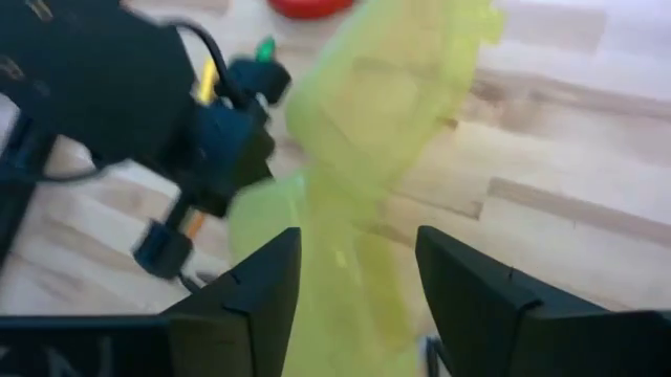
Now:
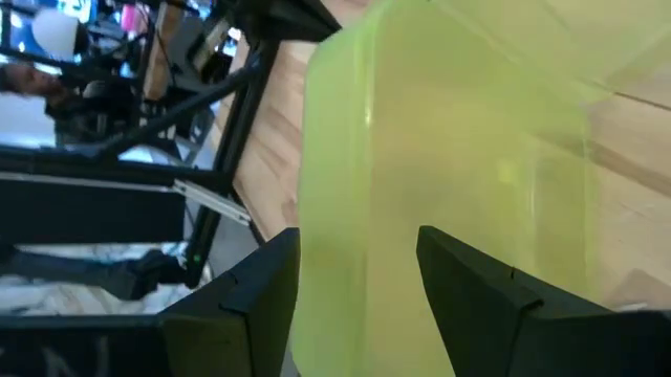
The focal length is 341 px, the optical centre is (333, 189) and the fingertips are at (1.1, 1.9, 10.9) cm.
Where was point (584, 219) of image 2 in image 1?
[390, 279]
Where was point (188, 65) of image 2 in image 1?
out of view
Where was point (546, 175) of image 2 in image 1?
[361, 251]
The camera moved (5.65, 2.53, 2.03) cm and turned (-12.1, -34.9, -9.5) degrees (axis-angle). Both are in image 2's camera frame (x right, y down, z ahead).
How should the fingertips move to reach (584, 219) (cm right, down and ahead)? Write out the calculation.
Match in image 1: (390, 279)
Lens distortion: small
Without the rotation = (390, 279) rotated by (12.1, 34.9, 9.5) degrees = (639, 252)
Shift in x = 639 - 584 = 55 px
Pixels from centre = 639 - 333 = 306 px
Depth = (focal length * move right - pixels from centre * move ahead) / shift = (341 * 5.65 - 306 * 2.03) / 55 = (1926.65 - 621.18) / 55 = 1305.47 / 55 = 23.7 cm
Right of the camera ≈ 17.6 cm
Down from the camera ≈ 2.1 cm
From the fingertips = (right, down, depth) - fingertips = (17.6, 2.1, 23.7) - (1.1, 1.9, 10.9) = (16.5, 0.2, 12.8) cm
Between the fingers? no
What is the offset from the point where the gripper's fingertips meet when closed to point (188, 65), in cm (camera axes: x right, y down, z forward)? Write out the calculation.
Match in image 1: out of view, so can't triangulate
Depth ≈ 24.8 cm
Right of the camera ≈ -10.7 cm
Down from the camera ≈ -9.1 cm
From the fingertips = (right, down, depth) - fingertips = (-10.7, -9.1, 24.8) - (1.1, 1.9, 10.9) = (-11.8, -11.0, 13.9) cm
Between the fingers? no
